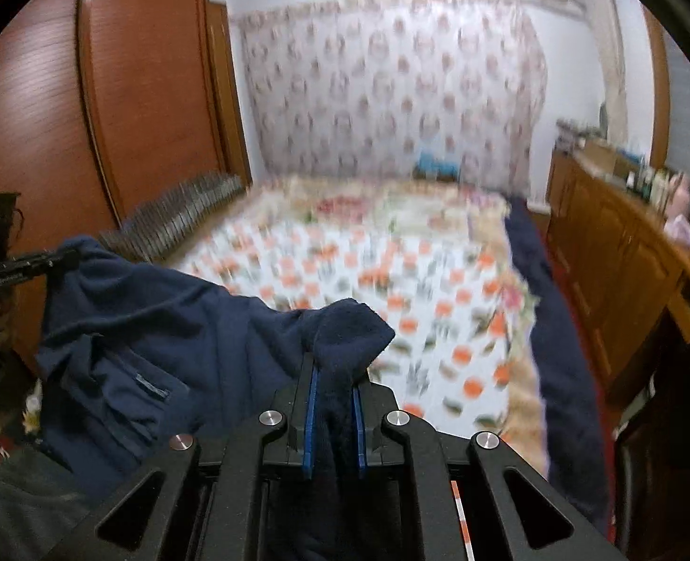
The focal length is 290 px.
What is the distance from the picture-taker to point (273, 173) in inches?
92.47

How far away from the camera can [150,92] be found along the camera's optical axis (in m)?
0.802

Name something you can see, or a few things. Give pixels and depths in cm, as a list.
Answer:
- reddish wooden wardrobe doors [113, 108]: 66.8 cm

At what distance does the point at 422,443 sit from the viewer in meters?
0.066

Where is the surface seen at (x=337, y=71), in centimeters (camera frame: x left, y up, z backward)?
(3.8, 150.9, -172.6)

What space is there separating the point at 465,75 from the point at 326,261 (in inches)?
75.64

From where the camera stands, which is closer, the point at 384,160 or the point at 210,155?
the point at 210,155

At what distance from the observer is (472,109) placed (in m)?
1.625

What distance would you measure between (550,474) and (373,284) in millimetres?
445

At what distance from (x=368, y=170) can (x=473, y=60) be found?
1182 millimetres

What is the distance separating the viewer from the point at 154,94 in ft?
2.720

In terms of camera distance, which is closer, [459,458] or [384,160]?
[459,458]

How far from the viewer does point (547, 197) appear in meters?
1.767

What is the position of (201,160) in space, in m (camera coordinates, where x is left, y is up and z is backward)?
(0.686, 0.585, -1.218)

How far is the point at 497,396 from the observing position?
0.770 ft

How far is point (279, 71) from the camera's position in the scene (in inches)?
70.85

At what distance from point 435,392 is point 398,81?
81.76 inches

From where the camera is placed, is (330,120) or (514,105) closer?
(514,105)
